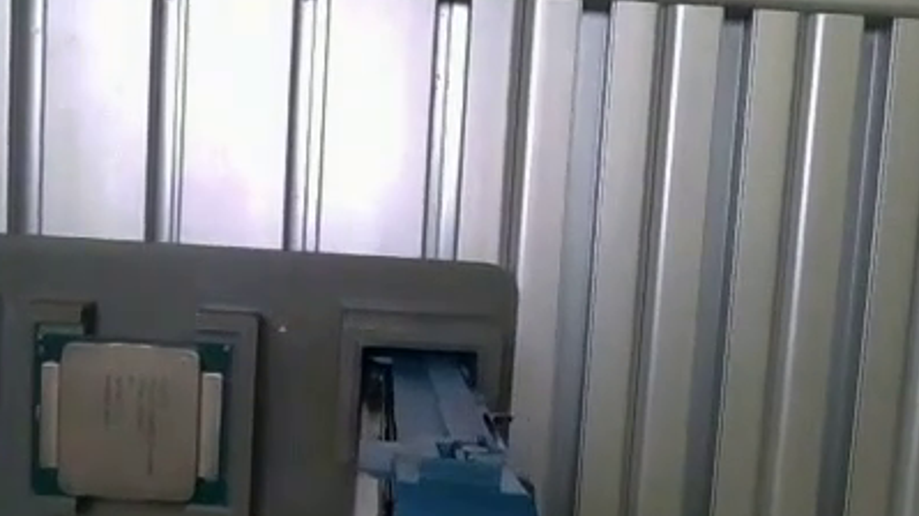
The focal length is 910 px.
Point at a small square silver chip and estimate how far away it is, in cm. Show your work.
Pixel: (127, 395)
Edge pixels: (128, 344), (128, 498)
Size in the image = 498 - 344 = 154 px
Physical size: about 4.1 cm
Distance = focal length * physical size / size in the image = 910 * 4.1 / 154 = 24.2 cm
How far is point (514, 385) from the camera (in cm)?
25.3
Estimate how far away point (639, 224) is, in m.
0.26
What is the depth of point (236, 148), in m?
0.25
